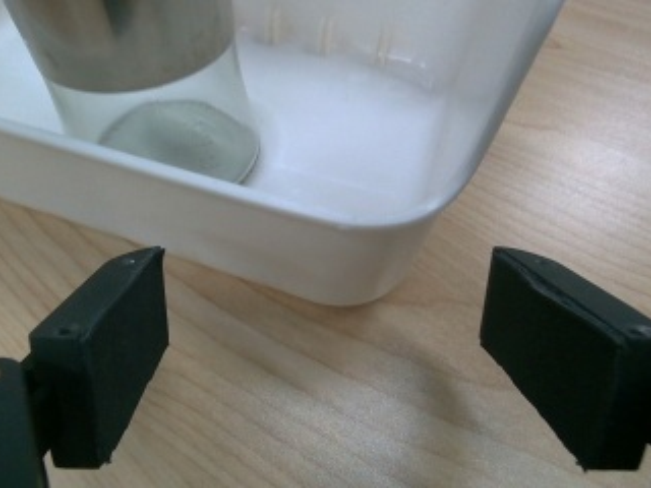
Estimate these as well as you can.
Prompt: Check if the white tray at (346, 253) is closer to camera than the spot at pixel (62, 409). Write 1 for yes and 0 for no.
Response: 0

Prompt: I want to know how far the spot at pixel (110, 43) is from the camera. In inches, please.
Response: 3.8 inches.

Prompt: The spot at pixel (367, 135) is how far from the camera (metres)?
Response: 0.173 metres.

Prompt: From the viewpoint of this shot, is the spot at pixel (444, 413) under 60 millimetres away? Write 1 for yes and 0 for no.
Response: 0

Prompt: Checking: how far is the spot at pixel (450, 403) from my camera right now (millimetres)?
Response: 119 millimetres.

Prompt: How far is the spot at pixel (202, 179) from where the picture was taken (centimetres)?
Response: 9.0 centimetres.

